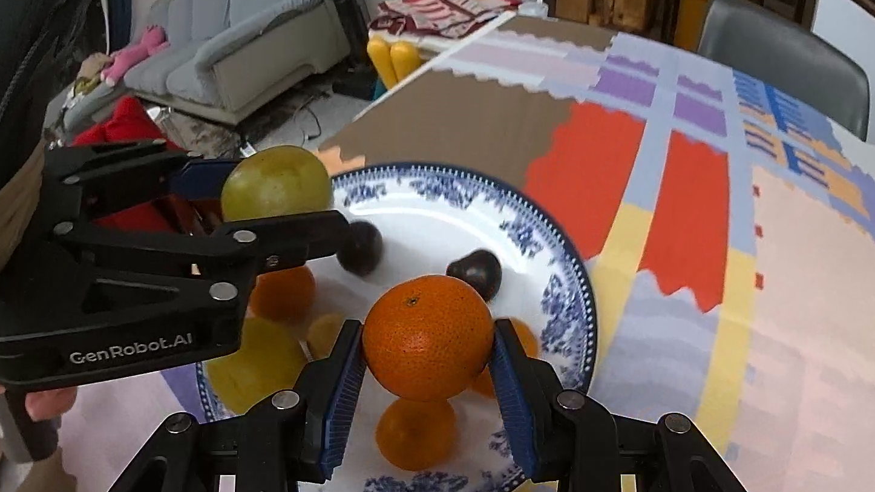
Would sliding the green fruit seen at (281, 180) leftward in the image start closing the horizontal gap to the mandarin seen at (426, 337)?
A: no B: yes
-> A
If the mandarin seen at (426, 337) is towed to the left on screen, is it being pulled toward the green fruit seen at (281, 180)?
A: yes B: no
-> A
